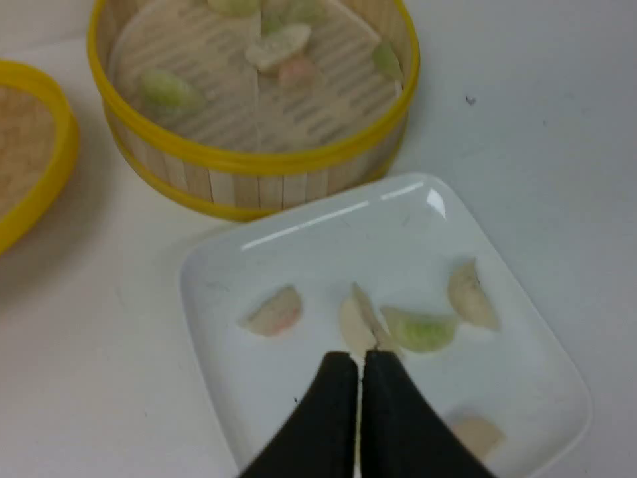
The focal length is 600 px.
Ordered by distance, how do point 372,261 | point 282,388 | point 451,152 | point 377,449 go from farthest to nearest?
point 451,152
point 372,261
point 282,388
point 377,449

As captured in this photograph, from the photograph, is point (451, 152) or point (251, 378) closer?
point (251, 378)

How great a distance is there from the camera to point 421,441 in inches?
3.18

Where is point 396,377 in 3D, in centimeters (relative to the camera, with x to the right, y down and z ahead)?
(1.3, 2.3, 10.1)

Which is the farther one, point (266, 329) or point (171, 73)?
point (171, 73)

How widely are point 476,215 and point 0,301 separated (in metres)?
0.36

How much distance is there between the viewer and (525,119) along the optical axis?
56.8 centimetres

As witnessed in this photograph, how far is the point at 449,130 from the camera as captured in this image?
55.1 cm

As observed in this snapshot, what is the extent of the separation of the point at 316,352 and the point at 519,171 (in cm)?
25.6

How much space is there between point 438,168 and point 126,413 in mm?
317

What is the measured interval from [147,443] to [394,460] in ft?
1.11

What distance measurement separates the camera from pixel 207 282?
1.403 feet

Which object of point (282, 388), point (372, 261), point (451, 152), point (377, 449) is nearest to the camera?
point (377, 449)

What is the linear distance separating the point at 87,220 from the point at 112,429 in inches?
6.35

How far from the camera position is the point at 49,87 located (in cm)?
45.5

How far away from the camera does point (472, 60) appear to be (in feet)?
1.99

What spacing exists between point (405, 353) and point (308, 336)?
70 millimetres

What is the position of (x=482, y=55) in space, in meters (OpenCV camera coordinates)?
(0.169, -0.189, 0.612)

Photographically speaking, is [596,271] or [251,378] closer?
[251,378]

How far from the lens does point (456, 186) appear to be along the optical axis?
515 millimetres

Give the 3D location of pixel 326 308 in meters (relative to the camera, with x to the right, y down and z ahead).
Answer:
(0.006, 0.050, 0.434)

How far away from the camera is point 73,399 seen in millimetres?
389

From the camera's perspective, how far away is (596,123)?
573 mm
